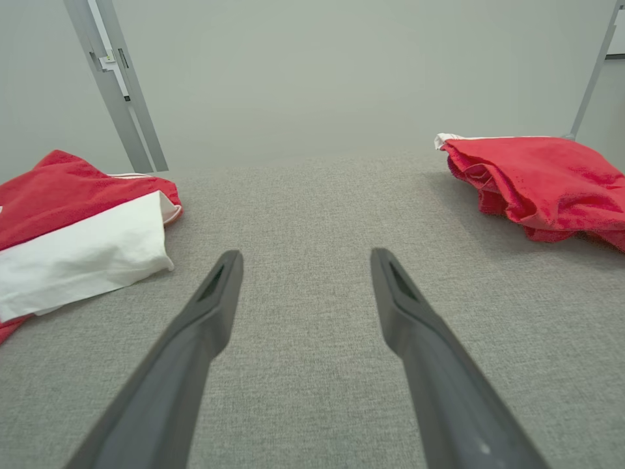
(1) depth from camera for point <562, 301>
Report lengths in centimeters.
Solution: It's roughly 21.7 centimeters from the lens.
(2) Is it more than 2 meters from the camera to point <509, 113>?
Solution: nope
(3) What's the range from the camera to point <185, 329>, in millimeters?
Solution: It's about 74 millimeters away.
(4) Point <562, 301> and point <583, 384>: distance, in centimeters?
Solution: About 5.9 centimeters, straight-line.
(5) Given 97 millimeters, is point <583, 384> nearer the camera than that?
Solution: nope
